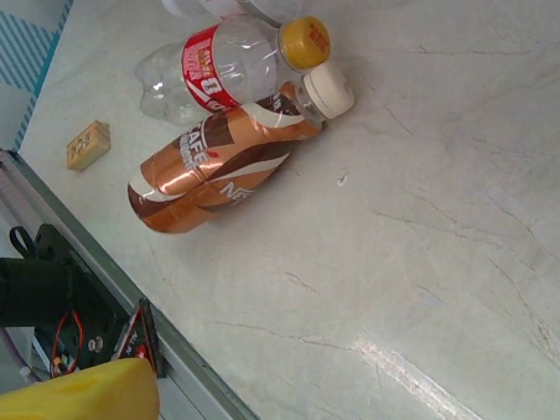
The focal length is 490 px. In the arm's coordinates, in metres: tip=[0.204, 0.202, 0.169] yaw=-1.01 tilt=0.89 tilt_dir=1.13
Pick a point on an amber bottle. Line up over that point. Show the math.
Amber bottle: pixel (214, 161)
Where the gripper would land: (550, 348)
Gap right in the picture ≈ -0.178 m
Gap up in the picture ≈ 0.111 m
Picture right, in the arm's axes = (cos(yaw), sin(yaw)) = (cos(-1.01), sin(-1.01)) = (0.532, -0.847)
Picture up, in the arm's axes = (-sin(yaw), cos(yaw)) = (0.847, 0.532)
Move = gap right × picture right + gap up × picture up = -0.178 × (0.532, -0.847) + 0.111 × (0.847, 0.532) = (-0.001, 0.210) m
New position = tip + move = (0.204, 0.202) + (-0.001, 0.210) = (0.203, 0.412) m
Length of the move = √((-0.001)² + 0.210²) = 0.210 m
Lined up before the move (within 0.02 m)? 0.210 ≥ 0.02, so no
